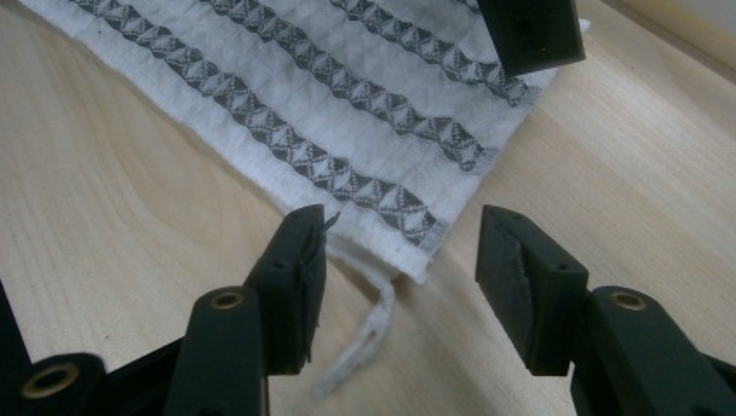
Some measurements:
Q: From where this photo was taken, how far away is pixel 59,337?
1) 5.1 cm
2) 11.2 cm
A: 2
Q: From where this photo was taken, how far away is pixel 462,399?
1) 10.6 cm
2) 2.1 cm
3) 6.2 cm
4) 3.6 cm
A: 1
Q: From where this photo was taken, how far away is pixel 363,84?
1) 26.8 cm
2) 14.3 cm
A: 2
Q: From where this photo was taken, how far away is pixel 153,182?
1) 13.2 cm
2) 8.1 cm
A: 1
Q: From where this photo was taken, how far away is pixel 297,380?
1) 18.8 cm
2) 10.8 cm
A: 2
